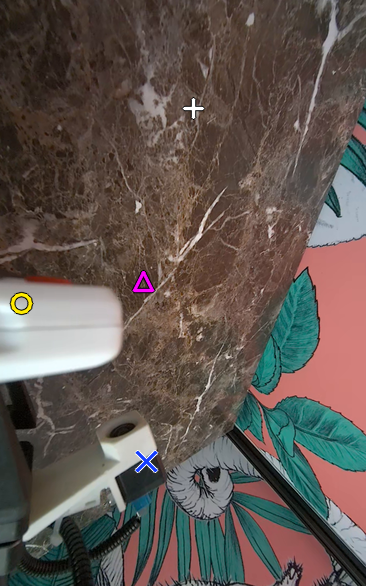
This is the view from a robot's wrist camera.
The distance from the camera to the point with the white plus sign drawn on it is 20.9 centimeters.
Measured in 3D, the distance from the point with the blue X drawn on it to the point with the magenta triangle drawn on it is 15.6 centimeters.
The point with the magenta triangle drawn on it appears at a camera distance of 26.4 centimeters.
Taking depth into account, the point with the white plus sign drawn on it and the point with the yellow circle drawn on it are 20.0 centimeters apart.
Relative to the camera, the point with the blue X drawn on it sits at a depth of 16.4 centimeters.
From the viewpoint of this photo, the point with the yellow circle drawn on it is 6.6 centimeters away.
